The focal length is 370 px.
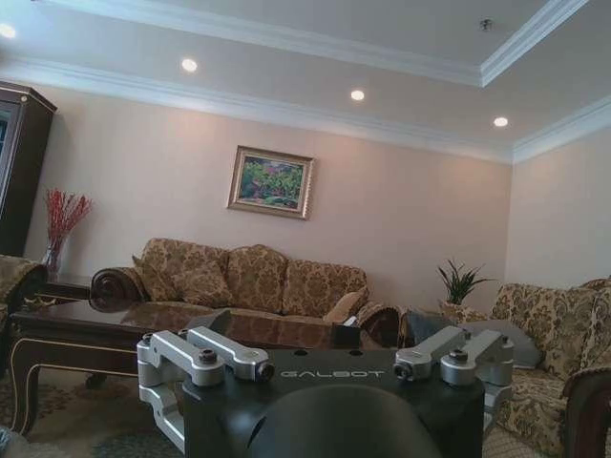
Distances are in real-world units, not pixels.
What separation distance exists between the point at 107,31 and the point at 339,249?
9.206 ft

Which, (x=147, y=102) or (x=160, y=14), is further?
(x=147, y=102)

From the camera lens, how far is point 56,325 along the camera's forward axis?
4.941ft

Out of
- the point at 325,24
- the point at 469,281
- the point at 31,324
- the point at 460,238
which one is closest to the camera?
the point at 31,324

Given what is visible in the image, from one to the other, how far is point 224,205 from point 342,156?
1.325 m

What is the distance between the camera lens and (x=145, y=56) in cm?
333.5

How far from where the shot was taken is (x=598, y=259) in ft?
9.555

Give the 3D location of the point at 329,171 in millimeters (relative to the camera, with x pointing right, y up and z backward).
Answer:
(300, 634, -3916)

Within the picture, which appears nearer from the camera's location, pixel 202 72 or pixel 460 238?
pixel 202 72

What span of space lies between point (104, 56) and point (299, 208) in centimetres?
231.6

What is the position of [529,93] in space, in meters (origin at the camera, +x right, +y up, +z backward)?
(1.931, 1.168, -3.128)

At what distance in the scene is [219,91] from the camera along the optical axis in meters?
3.816

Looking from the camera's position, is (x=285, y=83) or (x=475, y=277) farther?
(x=475, y=277)

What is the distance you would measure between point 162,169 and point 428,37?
104.65 inches

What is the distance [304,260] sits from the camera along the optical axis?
11.609ft

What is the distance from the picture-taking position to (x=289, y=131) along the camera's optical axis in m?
3.915

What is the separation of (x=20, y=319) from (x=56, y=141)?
2814 mm

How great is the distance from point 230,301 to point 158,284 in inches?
23.96

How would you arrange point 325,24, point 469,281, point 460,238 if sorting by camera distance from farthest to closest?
point 460,238, point 469,281, point 325,24

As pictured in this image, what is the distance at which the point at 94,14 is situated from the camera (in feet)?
9.285

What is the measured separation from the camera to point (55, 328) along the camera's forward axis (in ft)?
4.961

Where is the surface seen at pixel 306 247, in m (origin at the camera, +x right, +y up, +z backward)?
(0.059, -0.161, -3.806)

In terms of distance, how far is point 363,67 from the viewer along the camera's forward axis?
3.042 m
